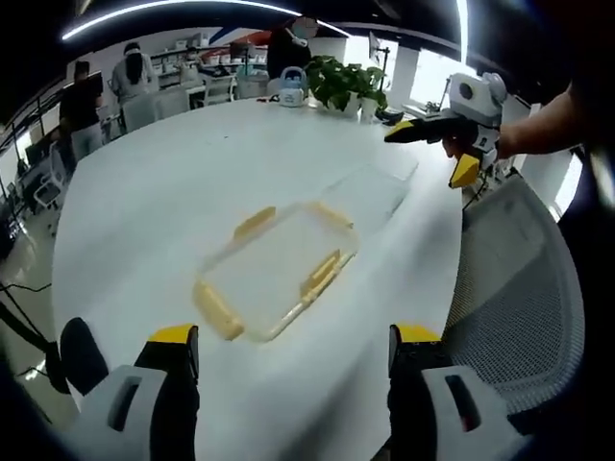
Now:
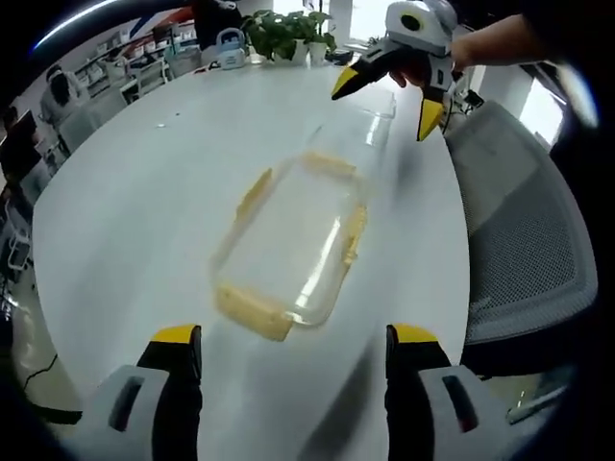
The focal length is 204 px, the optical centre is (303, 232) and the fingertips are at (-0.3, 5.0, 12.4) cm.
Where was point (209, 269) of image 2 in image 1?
[196, 269]
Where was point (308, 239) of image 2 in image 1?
[283, 273]
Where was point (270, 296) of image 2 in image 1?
[234, 305]
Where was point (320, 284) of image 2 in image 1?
[277, 311]
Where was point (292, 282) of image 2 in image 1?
[256, 303]
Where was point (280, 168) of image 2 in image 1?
[285, 209]
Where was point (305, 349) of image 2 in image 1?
[245, 355]
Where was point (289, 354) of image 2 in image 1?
[233, 355]
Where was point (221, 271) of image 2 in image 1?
[204, 274]
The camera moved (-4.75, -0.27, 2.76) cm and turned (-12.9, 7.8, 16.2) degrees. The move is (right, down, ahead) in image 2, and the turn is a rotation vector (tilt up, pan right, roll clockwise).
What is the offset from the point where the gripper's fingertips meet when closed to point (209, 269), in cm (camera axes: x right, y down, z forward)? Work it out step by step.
In image 1: (196, 269)
Lens distortion: too large to triangulate
Depth ≈ 16.6 cm
Right of the camera ≈ -8.3 cm
Down from the camera ≈ 3.3 cm
From the fingertips = (right, down, depth) − fingertips = (-8.3, 3.3, 16.6) − (-0.3, 5.0, 12.4) = (-8.0, -1.7, 4.2) cm
Between the fingers? no
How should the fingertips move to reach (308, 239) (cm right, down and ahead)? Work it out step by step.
In image 1: (283, 273)
Lens distortion: small
Without the rotation = (283, 273) rotated by (12.9, -7.8, -16.2) degrees = (261, 235)
Shift in x = 261 − 308 = -47 px
Pixels from centre = 261 − 303 = -42 px
Depth = (focal length × move right − pixels from centre × move ahead) ÷ shift = (204 × (-4.75) − (-42) × 2.76) ÷ (-47) = (-969 − (-115.92)) ÷ (-47) = -853.08 ÷ (-47) = 18.2 cm
Right of the camera = (x − centre x) × depth ÷ focal length = (308 − 303) × 18.2 ÷ 204 = 0.4 cm
Down from the camera = (y − centre y) × depth ÷ focal length = (239 − 232) × 18.2 ÷ 204 = 0.6 cm
From the fingertips = (right, down, depth) − fingertips = (0.4, 0.6, 18.2) − (-0.3, 5.0, 12.4) = (0.7, -4.4, 5.8) cm
Between the fingers? no
